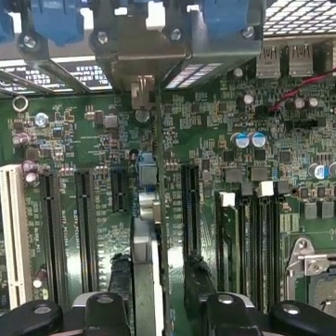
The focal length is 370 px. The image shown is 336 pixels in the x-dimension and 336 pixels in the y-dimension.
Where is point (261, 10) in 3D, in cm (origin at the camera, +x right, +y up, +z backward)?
(2.6, 4.4, -10.4)

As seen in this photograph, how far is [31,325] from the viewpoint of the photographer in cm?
8.9

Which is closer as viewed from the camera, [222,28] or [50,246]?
[222,28]

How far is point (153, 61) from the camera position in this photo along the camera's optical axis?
107 millimetres

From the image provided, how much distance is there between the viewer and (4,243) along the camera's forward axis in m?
0.21

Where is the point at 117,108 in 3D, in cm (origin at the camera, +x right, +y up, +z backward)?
(-2.9, 3.4, -20.9)

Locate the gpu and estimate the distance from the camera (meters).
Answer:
[148, 301], 0.151 meters

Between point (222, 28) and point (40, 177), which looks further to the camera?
point (40, 177)

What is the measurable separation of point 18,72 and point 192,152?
0.12 m

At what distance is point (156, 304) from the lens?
151 millimetres

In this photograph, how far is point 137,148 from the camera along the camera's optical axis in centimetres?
21.3

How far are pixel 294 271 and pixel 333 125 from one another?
90mm

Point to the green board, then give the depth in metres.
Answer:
(288,170), 0.222 metres

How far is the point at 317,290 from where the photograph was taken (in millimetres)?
231

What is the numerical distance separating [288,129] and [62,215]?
142mm

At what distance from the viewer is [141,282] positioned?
0.496ft

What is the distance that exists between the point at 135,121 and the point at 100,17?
0.379ft

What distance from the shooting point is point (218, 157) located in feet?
0.71

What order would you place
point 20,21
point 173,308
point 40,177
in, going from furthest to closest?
point 173,308
point 40,177
point 20,21
